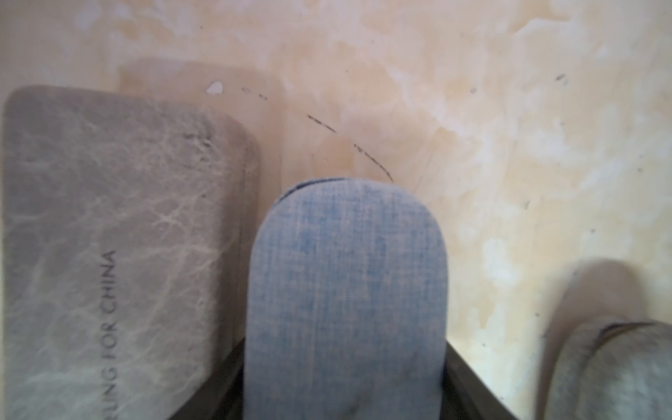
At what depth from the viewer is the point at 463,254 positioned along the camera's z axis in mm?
110

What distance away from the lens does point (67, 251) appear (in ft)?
0.224

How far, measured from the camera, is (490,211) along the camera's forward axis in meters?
0.109

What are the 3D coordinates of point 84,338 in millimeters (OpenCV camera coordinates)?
(-76, 37, 71)

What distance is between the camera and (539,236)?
0.111 meters

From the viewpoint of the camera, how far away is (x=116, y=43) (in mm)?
94

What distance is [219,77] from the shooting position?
97 mm

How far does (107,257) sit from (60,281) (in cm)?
1.5

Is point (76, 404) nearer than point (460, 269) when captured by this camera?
Yes

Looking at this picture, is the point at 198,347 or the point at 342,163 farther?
the point at 342,163

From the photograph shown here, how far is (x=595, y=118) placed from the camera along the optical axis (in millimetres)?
108

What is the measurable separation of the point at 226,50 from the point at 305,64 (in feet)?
0.106

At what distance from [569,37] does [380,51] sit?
8.5 centimetres

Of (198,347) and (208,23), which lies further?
(208,23)

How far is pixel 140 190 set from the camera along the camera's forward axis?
0.222 feet

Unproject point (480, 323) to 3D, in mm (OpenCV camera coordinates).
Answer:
(69, 52, 114)

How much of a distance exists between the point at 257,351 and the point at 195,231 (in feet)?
0.121

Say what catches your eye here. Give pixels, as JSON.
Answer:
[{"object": "blue case", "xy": [345, 275]}]
